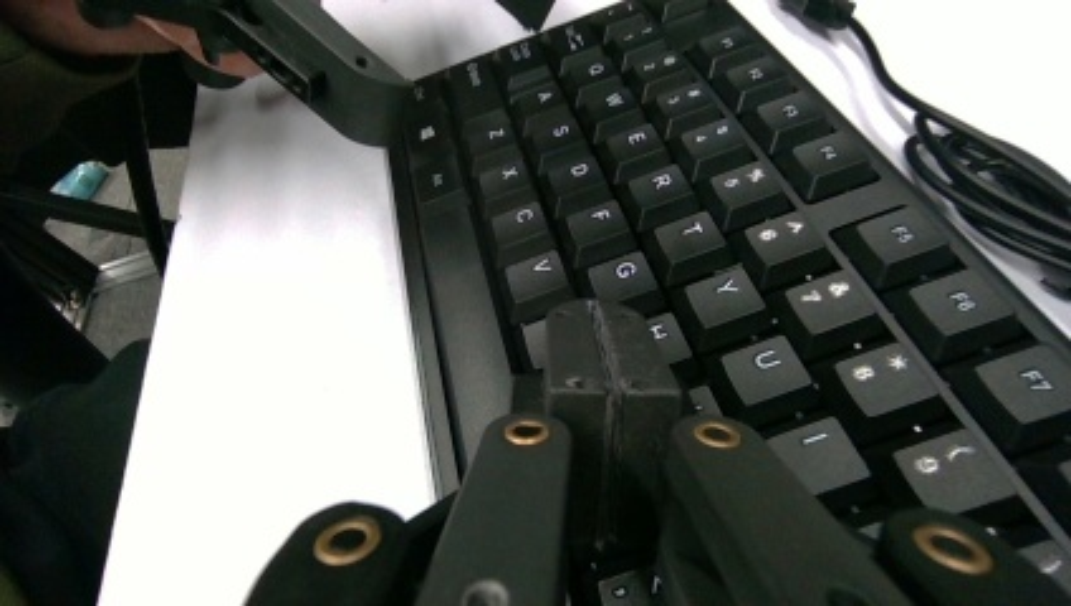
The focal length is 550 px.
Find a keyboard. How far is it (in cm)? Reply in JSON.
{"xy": [635, 170], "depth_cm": 15.2}
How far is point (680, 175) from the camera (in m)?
0.146
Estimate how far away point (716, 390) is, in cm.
11.7
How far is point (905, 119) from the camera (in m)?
0.167
